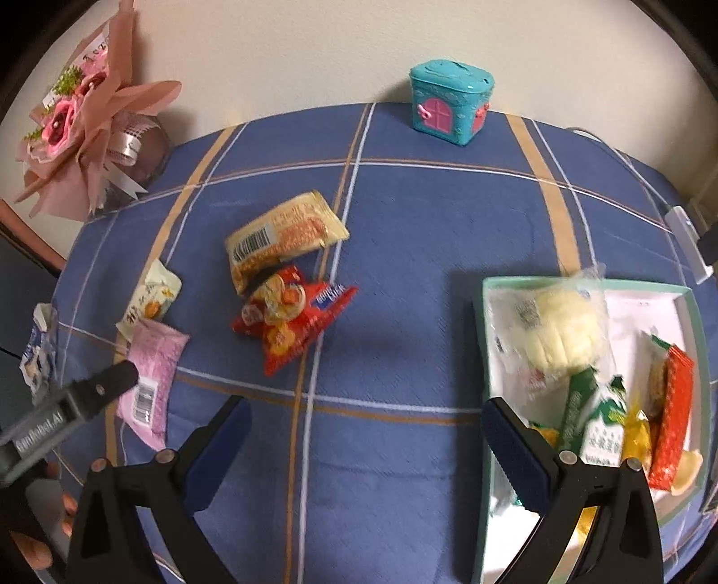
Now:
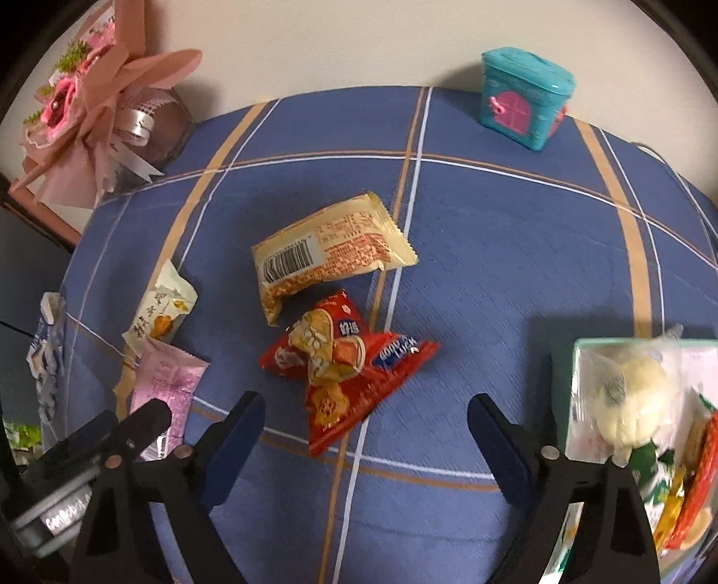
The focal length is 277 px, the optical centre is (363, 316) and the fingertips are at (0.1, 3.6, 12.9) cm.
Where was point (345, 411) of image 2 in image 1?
[292, 343]
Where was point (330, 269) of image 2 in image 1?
[282, 246]
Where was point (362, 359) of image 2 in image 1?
[303, 301]
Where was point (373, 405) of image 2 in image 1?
[313, 336]
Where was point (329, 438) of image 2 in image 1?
[280, 364]
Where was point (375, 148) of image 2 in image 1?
[323, 158]
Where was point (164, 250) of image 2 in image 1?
[152, 253]
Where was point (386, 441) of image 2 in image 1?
[332, 378]
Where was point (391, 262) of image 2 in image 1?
[328, 238]
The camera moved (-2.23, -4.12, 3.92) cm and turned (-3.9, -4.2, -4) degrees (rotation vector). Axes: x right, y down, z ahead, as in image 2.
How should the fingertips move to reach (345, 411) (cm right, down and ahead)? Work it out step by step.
Match in image 1: (292, 343)
Lens distortion: small
Without the rotation = (292, 343) rotated by (3.9, 4.2, 4) degrees = (312, 320)
Parallax in y = 320 - 411 = -91 px
Pixels from centre = 320 - 316 = 4 px
Depth = (focal length · move down - pixels from centre · move ahead) / parallax = (277 · (-4.12) - 4 · 3.92) / (-91) = (-1141.24 - 15.68) / (-91) = -1156.92 / (-91) = 12.7 cm
Right of the camera ≈ -0.9 cm
Down from the camera ≈ 4.6 cm
From the fingertips = (right, down, depth) - fingertips = (-0.9, 4.6, 12.7) - (0.1, 3.6, 12.9) = (-1.0, 1.0, -0.2) cm
If I closed now, would that point be between the fingertips? yes
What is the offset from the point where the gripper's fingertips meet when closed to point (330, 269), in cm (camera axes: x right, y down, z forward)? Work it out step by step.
Match in image 1: (282, 246)
Lens distortion: too large to triangulate
Estimated depth ≈ 15.2 cm
Right of the camera = (x - centre x) · depth / focal length = (330 - 363) · 15.2 / 277 = -1.8 cm
Down from the camera = (y - centre y) · depth / focal length = (269 - 316) · 15.2 / 277 = -2.6 cm
From the fingertips = (right, down, depth) - fingertips = (-1.8, -2.6, 15.2) - (0.1, 3.6, 12.9) = (-1.9, -6.2, 2.3) cm
If I closed now, would that point be between the fingertips? no
